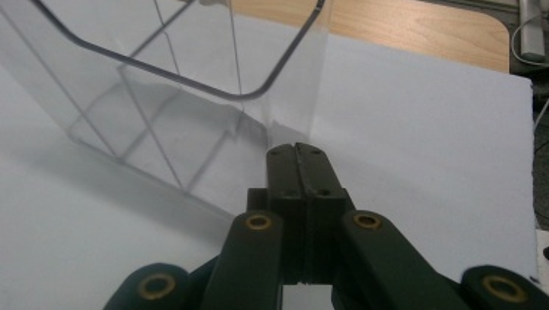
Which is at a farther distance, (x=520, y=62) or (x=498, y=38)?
(x=520, y=62)

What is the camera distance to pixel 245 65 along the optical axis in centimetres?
20.6

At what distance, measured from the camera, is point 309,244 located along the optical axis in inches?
3.05

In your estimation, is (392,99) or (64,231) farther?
(392,99)

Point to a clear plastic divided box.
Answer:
(174, 71)

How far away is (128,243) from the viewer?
0.144m

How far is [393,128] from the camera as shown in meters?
0.177

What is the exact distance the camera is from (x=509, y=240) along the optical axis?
143 mm

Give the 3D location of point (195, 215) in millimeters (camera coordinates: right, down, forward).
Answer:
(-38, 29, 151)

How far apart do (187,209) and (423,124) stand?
0.437ft

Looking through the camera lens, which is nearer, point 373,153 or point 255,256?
point 255,256

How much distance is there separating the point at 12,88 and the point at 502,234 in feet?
0.933

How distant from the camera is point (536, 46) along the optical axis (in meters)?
1.127

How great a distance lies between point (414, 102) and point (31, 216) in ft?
0.692

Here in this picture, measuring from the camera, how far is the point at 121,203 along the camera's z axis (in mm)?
155

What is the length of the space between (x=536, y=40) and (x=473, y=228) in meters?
1.369

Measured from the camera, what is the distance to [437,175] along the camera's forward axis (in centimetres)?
16.1

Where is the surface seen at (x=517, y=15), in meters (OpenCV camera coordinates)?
(0.959, -0.553, 1.282)
